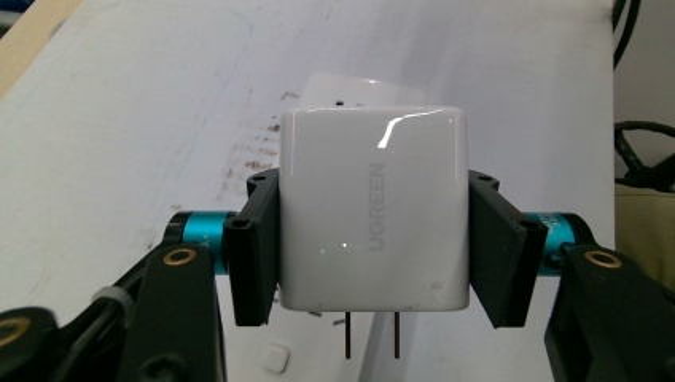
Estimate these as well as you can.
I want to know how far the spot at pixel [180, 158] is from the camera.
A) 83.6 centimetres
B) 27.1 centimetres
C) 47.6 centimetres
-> B) 27.1 centimetres
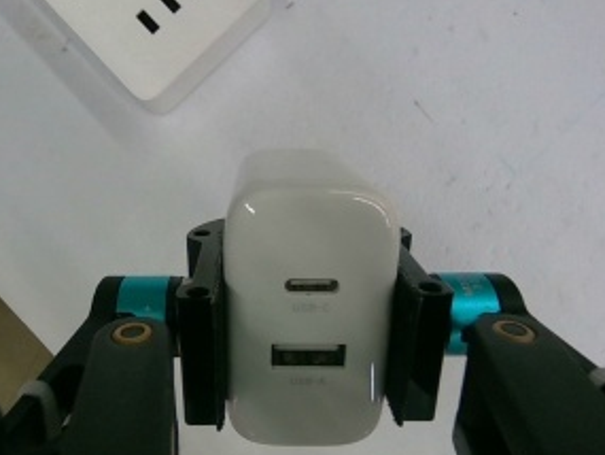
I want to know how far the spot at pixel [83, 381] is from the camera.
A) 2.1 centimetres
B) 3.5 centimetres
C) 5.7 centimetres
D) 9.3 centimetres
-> C) 5.7 centimetres
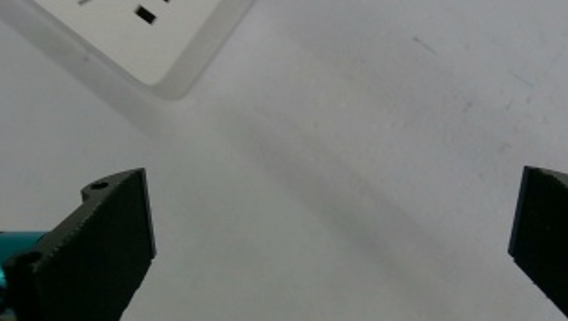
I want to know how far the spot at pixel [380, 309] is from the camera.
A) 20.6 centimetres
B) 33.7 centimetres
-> A) 20.6 centimetres
